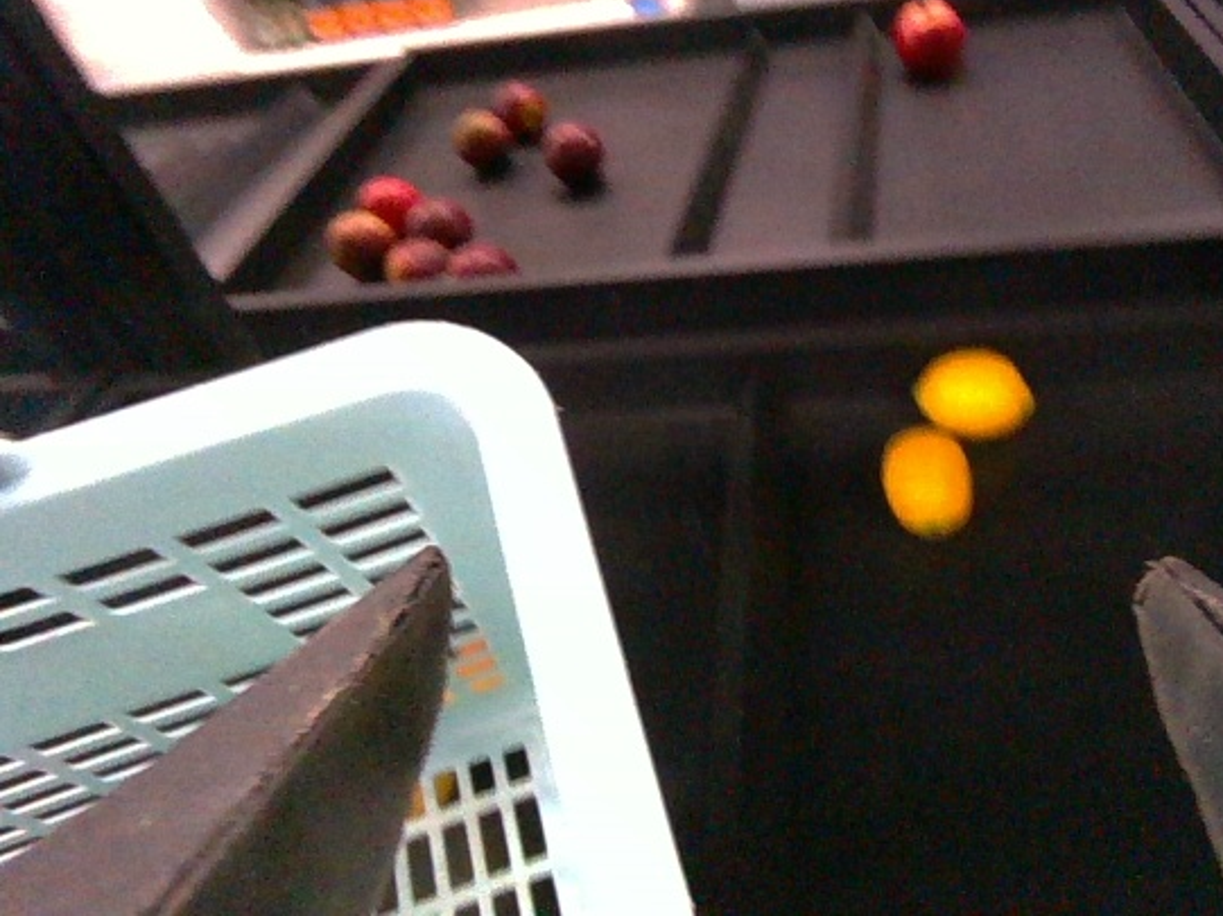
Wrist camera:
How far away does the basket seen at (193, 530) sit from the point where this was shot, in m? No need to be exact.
0.23 metres
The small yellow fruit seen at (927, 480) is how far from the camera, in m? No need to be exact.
0.67 metres
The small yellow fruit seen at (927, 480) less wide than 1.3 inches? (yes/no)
No
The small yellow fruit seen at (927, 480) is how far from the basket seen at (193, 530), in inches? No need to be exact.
21 inches
